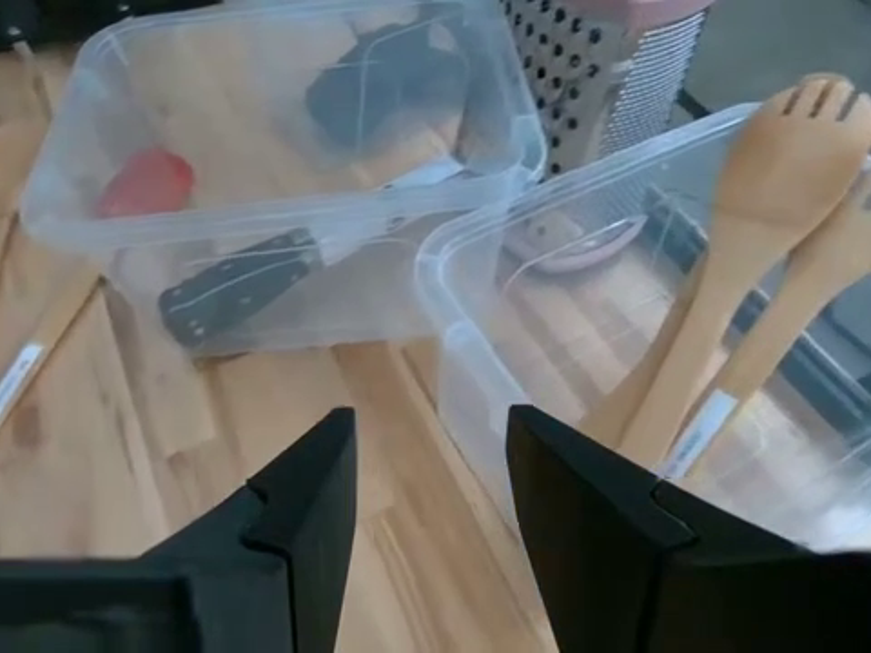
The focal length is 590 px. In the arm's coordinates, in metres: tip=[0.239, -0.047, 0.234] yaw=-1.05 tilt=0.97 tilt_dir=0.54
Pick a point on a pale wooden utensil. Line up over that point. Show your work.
Pale wooden utensil: at (799, 151)
Where the gripper would land: (417, 627)
Offset right in the image ≈ 0.201 m
Offset up in the image ≈ 0.197 m
Image right, in the arm's axes = (cos(yaw), sin(yaw)) = (cos(-1.05), sin(-1.05)) = (0.498, -0.867)
Image up, in the arm's axes = (-sin(yaw), cos(yaw)) = (0.867, 0.498)
Move = offset right × image right + offset up × image up = 0.201 × (0.498, -0.867) + 0.197 × (0.867, 0.498) = (0.271, -0.076) m
Target = tip + move = (0.239, -0.047) + (0.271, -0.076) = (0.510, -0.123) m
Length of the move = √(0.271² + (-0.076)²) = 0.281 m
Already lined up (within 0.02 m)? 0.281 ≥ 0.02, so no
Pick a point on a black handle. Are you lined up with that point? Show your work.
Black handle: at (218, 298)
Where the gripper would land: (417, 627)
Offset right in the image ≈ -0.115 m
Offset up in the image ≈ 0.166 m
Image right, in the arm's axes = (cos(yaw), sin(yaw)) = (cos(-1.05), sin(-1.05)) = (0.498, -0.867)
Image up, in the arm's axes = (-sin(yaw), cos(yaw)) = (0.867, 0.498)
Move = offset right × image right + offset up × image up = -0.115 × (0.498, -0.867) + 0.166 × (0.867, 0.498) = (0.087, 0.182) m
Target = tip + move = (0.239, -0.047) + (0.087, 0.182) = (0.326, 0.135) m
Length of the move = √(0.087² + 0.182²) = 0.202 m
Lined up (within 0.02 m)? 0.202 ≥ 0.02, so no
